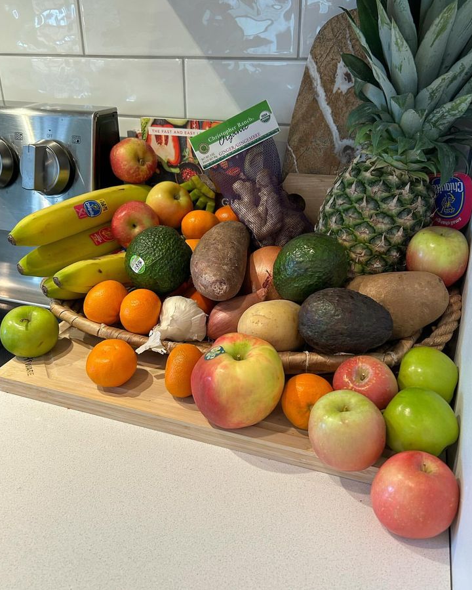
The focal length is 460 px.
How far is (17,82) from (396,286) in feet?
3.54

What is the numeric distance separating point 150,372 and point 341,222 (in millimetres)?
414

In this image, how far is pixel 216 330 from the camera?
0.77 meters

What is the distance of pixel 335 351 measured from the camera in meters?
0.67

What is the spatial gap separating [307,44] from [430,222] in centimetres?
44

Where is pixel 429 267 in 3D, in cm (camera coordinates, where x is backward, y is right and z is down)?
(-75, 32, -5)

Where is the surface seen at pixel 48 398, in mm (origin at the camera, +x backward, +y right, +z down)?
(-715, -292, 161)

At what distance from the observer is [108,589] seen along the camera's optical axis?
17.9 inches

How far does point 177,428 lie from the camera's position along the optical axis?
0.66m

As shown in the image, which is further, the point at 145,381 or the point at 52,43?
the point at 52,43

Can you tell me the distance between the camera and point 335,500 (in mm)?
559

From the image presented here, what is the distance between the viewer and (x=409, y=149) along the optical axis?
75cm

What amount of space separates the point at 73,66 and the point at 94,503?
101 centimetres

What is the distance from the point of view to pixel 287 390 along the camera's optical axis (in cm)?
63

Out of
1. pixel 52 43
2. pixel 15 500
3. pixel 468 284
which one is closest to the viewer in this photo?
pixel 15 500

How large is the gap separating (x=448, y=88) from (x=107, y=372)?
68cm

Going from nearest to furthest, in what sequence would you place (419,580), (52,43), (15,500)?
(419,580)
(15,500)
(52,43)

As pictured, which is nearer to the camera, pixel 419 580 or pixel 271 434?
pixel 419 580

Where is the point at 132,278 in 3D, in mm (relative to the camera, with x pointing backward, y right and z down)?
(-821, -184, -30)

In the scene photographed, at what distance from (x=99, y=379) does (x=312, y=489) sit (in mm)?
338

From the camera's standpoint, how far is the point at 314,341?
26.3 inches

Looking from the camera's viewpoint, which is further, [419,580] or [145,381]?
[145,381]

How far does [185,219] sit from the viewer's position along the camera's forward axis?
946 mm
